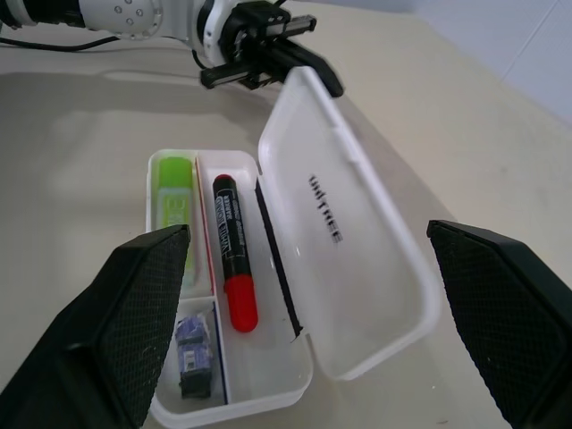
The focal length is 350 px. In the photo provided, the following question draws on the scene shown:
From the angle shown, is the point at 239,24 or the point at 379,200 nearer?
the point at 379,200

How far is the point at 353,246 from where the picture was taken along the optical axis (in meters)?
0.20

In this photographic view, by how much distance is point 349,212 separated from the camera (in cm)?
20.8

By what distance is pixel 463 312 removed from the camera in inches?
3.28

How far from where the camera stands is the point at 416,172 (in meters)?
0.39

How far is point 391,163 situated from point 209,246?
237mm

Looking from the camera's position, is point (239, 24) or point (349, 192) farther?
point (239, 24)

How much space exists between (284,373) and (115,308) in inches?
6.68

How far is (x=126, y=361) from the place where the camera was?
6.3 centimetres

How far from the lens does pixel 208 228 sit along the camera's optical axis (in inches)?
10.69

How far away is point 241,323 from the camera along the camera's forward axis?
0.22 meters

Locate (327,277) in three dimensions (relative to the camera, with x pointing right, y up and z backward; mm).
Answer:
(29, -40, -220)

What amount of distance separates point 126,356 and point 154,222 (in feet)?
0.69

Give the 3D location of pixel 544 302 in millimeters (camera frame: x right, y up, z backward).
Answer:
(46, -15, -60)

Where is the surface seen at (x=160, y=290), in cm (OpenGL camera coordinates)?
(-2.7, -1.7, -7.9)

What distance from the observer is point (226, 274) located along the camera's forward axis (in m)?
0.24

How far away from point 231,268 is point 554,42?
0.63 meters

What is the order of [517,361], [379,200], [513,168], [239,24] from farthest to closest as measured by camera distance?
1. [513,168]
2. [239,24]
3. [379,200]
4. [517,361]

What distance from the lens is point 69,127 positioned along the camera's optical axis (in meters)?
0.31

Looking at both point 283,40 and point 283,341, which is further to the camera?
point 283,40

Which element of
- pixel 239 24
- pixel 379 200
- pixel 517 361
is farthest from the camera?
pixel 239 24

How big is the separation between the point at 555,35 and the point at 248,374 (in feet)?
2.18

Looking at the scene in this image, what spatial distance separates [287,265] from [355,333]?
0.248ft
